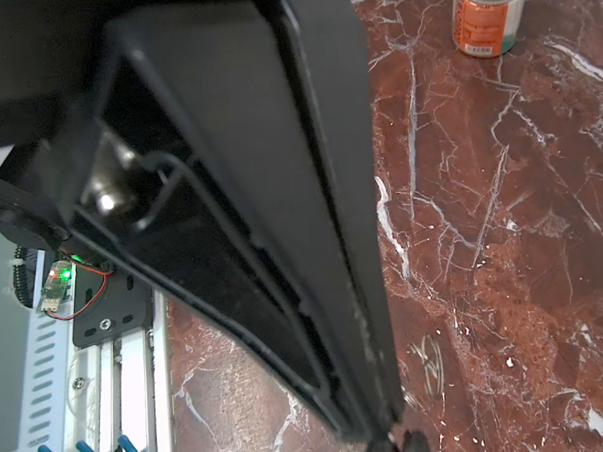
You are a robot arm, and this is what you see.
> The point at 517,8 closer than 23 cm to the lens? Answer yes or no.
no
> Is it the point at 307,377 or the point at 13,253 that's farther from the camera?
point at 13,253
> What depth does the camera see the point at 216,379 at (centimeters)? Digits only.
40.3
